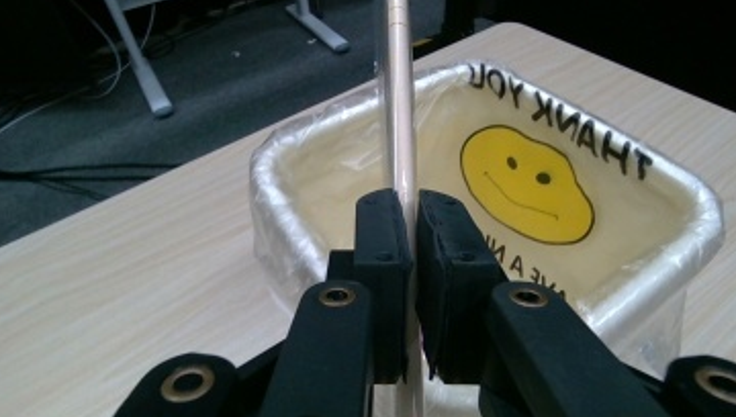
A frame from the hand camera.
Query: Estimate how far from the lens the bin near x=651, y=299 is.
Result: ~15.3 cm
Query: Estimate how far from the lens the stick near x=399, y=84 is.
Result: ~12.9 cm
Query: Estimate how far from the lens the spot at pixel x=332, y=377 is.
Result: ~5.6 cm
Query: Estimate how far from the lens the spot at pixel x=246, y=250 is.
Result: ~36.2 cm
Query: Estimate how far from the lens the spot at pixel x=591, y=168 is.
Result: ~22.4 cm
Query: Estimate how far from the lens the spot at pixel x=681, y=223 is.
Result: ~17.3 cm
